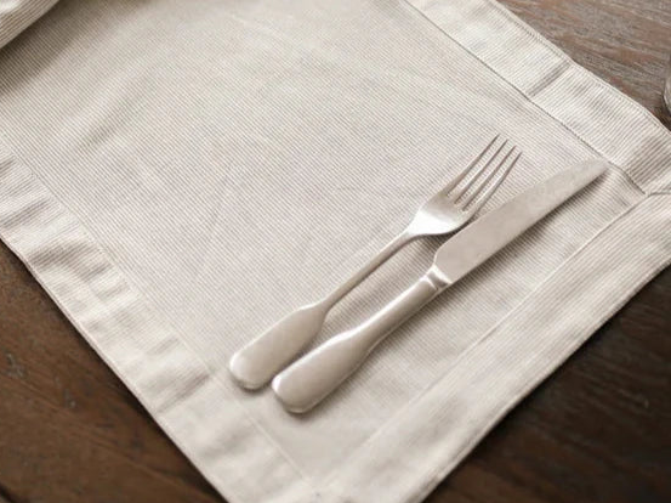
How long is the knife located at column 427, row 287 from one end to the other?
9.0 inches
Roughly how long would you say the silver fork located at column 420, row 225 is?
8.4 inches
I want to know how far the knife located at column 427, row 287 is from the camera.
31.8 inches
